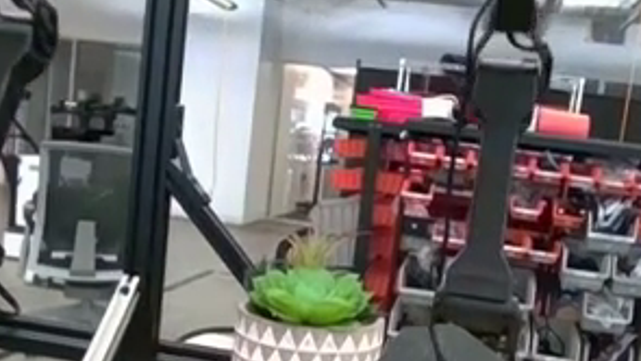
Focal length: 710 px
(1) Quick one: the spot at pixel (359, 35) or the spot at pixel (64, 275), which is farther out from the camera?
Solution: the spot at pixel (359, 35)
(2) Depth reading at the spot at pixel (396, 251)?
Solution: 2.74 meters
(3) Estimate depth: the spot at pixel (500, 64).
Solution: 0.74 meters
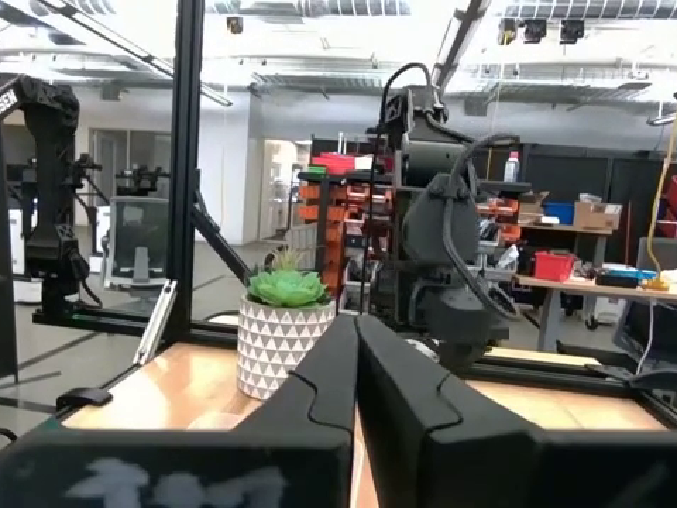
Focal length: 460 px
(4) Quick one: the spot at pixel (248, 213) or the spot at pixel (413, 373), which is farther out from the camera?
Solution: the spot at pixel (248, 213)
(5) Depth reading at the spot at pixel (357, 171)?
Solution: 2.65 meters
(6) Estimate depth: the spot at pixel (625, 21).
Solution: 3.84 meters
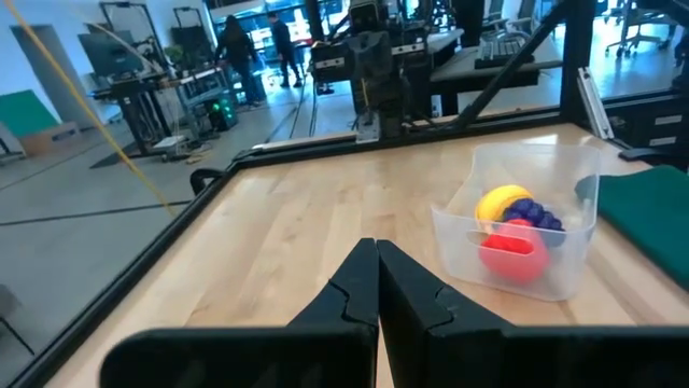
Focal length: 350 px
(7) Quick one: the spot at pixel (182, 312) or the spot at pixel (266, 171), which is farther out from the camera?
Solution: the spot at pixel (266, 171)
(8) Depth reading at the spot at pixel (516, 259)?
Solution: 0.31 meters
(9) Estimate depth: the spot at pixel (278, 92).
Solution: 5.47 meters
